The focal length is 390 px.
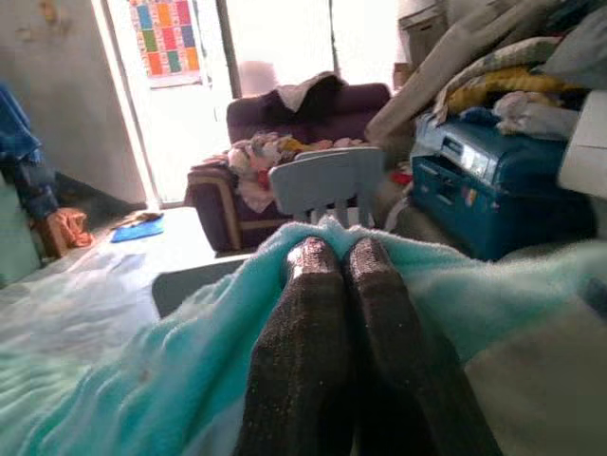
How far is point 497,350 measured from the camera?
0.259ft

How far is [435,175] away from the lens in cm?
121.1

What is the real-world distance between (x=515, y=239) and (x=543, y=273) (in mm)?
910

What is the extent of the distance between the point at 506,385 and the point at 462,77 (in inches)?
50.92

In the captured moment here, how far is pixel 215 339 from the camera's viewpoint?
3.68 inches

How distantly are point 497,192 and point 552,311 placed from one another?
900 millimetres

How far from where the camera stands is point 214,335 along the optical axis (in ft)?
0.309

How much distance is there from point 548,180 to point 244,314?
0.938 meters

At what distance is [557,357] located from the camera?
0.075 metres

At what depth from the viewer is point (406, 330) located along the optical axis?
0.062m

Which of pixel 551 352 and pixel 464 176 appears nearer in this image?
pixel 551 352

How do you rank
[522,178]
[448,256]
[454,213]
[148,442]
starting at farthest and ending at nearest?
[454,213], [522,178], [448,256], [148,442]

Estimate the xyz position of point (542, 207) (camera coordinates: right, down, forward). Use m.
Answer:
(0.536, -0.041, 0.860)

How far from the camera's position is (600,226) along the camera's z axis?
82.7cm

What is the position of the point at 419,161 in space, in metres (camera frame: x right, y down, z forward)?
(0.409, -0.226, 1.345)

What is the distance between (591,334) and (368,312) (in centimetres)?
4.7

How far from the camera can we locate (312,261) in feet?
0.281

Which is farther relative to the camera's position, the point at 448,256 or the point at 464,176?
the point at 464,176

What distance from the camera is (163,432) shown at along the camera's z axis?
0.084 metres

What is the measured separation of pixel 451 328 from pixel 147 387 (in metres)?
0.078

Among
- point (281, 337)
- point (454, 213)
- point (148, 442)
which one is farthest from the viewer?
point (454, 213)

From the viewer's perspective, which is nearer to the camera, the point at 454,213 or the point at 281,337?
the point at 281,337

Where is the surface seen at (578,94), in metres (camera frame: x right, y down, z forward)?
(0.652, -0.311, 0.909)
